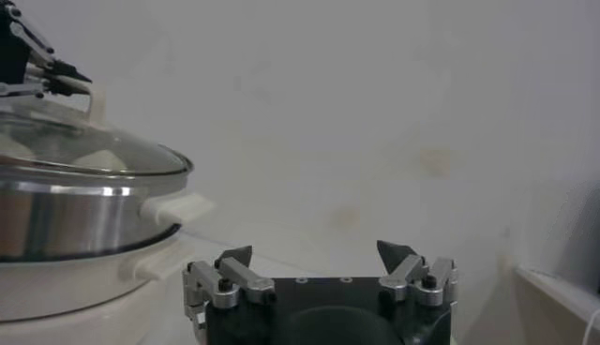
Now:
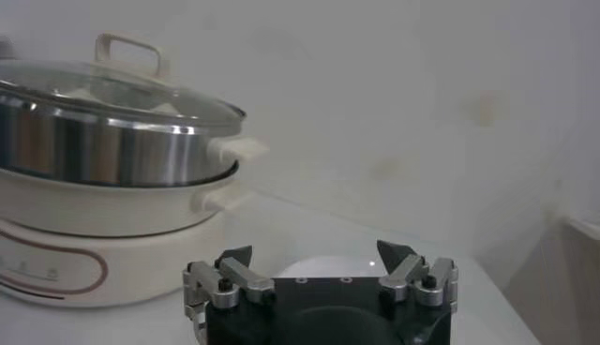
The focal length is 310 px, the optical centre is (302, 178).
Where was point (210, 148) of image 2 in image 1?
[145, 209]
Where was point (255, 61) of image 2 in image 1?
[214, 106]
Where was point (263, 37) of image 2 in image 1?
[224, 83]
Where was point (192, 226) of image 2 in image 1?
[123, 296]
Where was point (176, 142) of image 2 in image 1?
[107, 204]
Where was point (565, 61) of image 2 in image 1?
[505, 122]
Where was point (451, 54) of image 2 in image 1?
[405, 110]
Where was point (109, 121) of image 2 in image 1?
[19, 184]
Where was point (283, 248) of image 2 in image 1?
hidden
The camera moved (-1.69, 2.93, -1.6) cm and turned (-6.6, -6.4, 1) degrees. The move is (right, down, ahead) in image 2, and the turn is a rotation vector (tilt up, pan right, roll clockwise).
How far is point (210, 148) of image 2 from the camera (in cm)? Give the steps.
Match in image 1: (145, 209)
Lens distortion: small
Without the rotation = (145, 209) rotated by (6.6, 6.4, -1) degrees = (187, 175)
Parallax in y = 175 − 148 = 27 px
Pixels from centre = 175 − 178 = -3 px
Depth = (focal length × move down − pixels from centre × move ahead) / parallax = (310 × 2.93 − (-3) × (-1.6)) / 27 = (908.3 − 4.8) / 27 = 903.5 / 27 = 33.5 cm
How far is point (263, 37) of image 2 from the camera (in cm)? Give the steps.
Match in image 1: (224, 83)
Lens distortion: small
Without the rotation = (224, 83) rotated by (6.6, 6.4, -1) degrees = (255, 46)
Parallax in y = 46 − 37 = 9 px, too small to triangulate
Depth ≈ 69.4 cm
